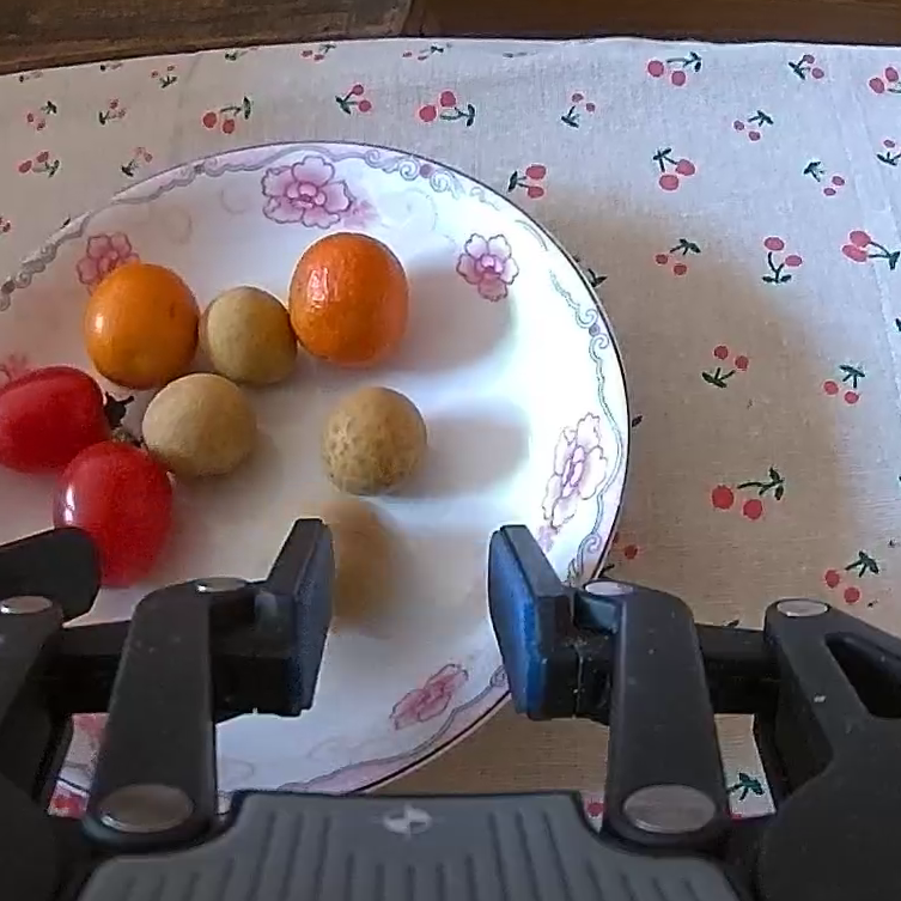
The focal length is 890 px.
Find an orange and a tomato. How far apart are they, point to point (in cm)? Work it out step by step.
Orange: at (347, 302), depth ≈ 22.3 cm
Tomato: at (114, 491), depth ≈ 20.4 cm
Difference across the image ≈ 7.2 cm
Depth difference = 22.3 − 20.4 = 1.9 cm
Distance = √(difference across the image² + depth difference²) = √(7.2² + 1.9²) = 7.4 cm
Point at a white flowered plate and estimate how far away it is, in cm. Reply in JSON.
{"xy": [506, 361], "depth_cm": 22.8}
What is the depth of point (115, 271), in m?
0.241
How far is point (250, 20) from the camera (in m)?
0.353
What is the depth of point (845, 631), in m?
0.081
